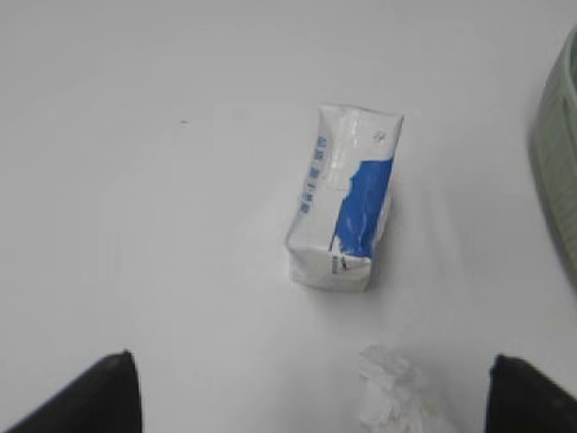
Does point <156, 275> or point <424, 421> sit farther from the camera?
point <156, 275>
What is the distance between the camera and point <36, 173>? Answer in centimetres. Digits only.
37.8
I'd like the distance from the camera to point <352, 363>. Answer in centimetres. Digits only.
33.9
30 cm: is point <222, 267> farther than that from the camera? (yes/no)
Yes.
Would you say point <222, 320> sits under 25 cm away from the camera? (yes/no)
No.
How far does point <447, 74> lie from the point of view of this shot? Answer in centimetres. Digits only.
37.8
